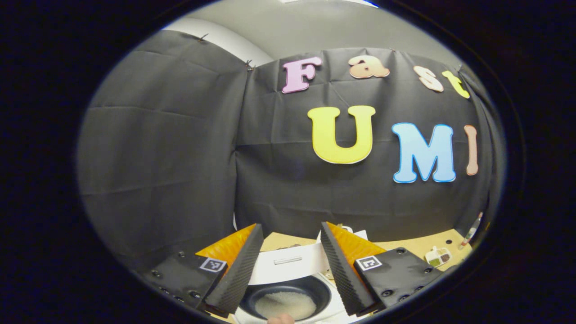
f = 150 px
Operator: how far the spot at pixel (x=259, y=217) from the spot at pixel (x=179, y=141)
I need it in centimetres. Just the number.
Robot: 70.0
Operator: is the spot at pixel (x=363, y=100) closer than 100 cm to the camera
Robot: yes
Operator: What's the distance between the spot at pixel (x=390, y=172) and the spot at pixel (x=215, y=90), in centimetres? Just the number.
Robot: 113.2
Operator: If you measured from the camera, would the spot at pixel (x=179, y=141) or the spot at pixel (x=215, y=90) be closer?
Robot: spot at pixel (x=179, y=141)
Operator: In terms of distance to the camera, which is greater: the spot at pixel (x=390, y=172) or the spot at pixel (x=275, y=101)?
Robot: spot at pixel (x=275, y=101)
